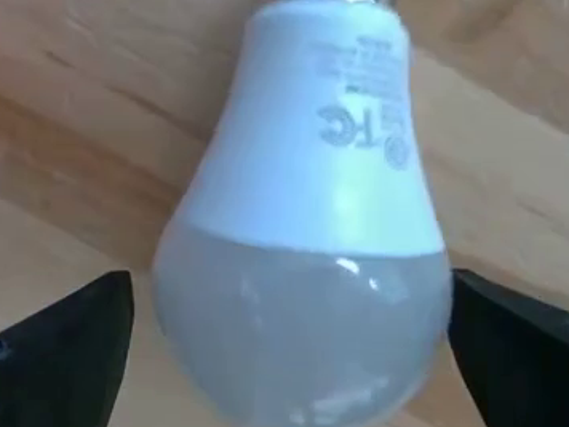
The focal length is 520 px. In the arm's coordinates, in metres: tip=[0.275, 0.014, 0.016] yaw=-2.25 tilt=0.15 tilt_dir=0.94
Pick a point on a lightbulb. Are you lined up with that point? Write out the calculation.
Lightbulb: pixel (315, 218)
Going straight down, the gripper lands at: (291, 291)
Error right in the image: about 0.005 m
Error up in the image: about 0.023 m
Image right, in the arm's axes = (cos(yaw), sin(yaw)) = (cos(-2.25), sin(-2.25)) = (-0.628, -0.778)
Image up, in the arm's axes = (-sin(yaw), cos(yaw)) = (0.778, -0.628)
Move = error right * image right + error up * image up = 0.005 * (-0.628, -0.778) + 0.023 * (0.778, -0.628) = (0.015, -0.018) m
New position = tip + move = (0.275, 0.014) + (0.015, -0.018) = (0.290, -0.004) m
Length of the move = sqrt(0.015^2 + (-0.018)^2) = 0.023 m
Lined up (within 0.02 m)? 0.023 >= 0.02, so no
